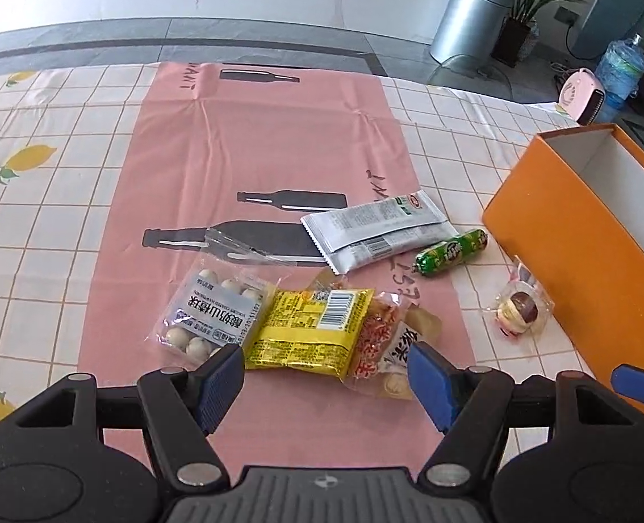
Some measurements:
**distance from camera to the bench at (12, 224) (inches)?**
11.7 in.

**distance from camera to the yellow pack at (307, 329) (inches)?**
10.5 in.

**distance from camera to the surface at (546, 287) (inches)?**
14.2 in.

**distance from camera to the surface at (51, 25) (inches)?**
49.5 in.

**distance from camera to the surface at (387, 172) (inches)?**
16.9 in.

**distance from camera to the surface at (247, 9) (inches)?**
56.8 in.

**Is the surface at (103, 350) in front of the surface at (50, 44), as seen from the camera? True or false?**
true

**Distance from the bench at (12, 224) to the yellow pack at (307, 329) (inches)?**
I'd say 10.8 in.

